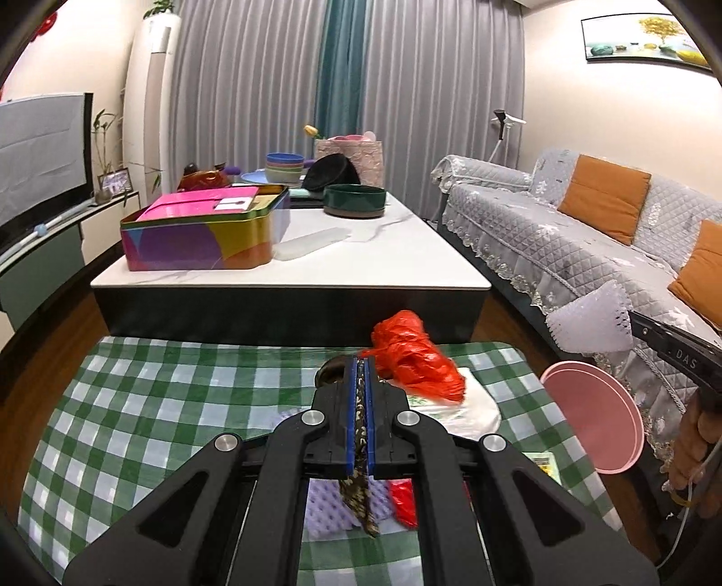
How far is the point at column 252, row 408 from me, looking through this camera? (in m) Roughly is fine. 0.27 m
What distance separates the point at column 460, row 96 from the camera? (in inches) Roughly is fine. 68 in
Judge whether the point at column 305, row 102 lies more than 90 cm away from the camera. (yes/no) yes
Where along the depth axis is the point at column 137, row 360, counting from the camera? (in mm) 293 mm
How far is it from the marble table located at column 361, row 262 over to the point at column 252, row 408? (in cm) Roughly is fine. 24 cm
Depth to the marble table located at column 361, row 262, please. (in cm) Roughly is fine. 38 cm
